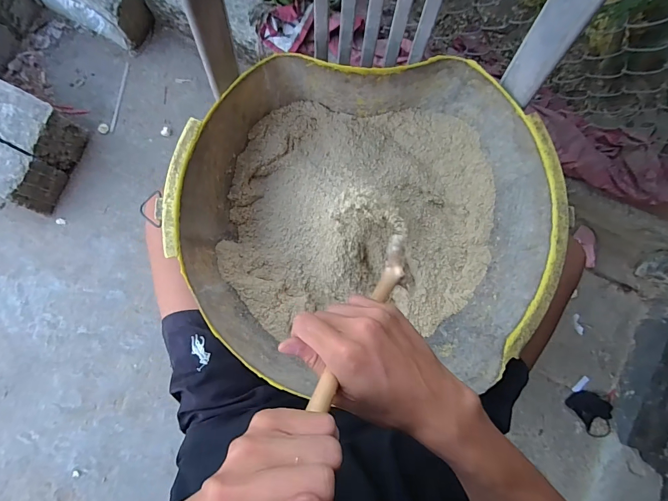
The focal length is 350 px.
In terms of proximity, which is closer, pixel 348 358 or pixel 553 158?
pixel 348 358

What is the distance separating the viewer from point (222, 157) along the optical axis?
45.7 centimetres

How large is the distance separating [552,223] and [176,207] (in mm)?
429

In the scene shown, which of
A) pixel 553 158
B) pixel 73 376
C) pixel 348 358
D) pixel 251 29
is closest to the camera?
pixel 348 358

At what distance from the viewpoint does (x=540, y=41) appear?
0.361 meters

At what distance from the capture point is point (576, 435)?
994 mm

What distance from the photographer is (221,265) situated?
1.552 ft

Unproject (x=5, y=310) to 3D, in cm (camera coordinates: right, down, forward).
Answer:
(-91.9, 16.8, 97.5)

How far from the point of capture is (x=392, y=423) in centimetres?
25.1

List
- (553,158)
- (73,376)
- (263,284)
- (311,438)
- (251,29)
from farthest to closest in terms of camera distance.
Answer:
(73,376)
(251,29)
(263,284)
(553,158)
(311,438)

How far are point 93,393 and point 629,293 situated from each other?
1.549 m

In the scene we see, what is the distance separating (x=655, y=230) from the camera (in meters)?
0.928

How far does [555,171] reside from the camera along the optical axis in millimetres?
398

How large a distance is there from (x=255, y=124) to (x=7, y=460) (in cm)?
117.8

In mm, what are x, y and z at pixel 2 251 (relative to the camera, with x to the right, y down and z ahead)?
(-943, 2, 990)

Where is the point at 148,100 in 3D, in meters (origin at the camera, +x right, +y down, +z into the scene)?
(-0.542, -0.439, 1.019)

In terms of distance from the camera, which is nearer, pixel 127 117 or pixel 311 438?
pixel 311 438

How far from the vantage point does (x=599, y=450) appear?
97.7 cm

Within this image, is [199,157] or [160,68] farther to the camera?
[160,68]

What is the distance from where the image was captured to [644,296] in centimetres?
100.5

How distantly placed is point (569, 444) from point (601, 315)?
38.0 cm

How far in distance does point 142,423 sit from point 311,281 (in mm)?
832

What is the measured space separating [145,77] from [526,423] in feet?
4.874
